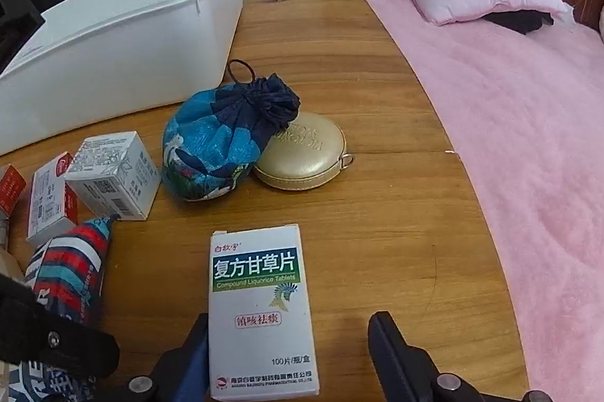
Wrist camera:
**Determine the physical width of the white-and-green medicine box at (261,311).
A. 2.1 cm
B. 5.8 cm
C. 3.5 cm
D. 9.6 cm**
C.

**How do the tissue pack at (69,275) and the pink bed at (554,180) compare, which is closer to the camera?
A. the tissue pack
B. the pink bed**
A.

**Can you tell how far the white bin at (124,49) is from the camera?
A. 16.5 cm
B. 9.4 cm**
A.

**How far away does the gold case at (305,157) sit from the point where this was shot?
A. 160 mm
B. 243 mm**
A.

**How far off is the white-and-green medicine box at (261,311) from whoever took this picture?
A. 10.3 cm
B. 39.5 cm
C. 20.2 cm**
A.

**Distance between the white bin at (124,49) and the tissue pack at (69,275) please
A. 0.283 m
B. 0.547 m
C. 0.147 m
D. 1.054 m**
C.

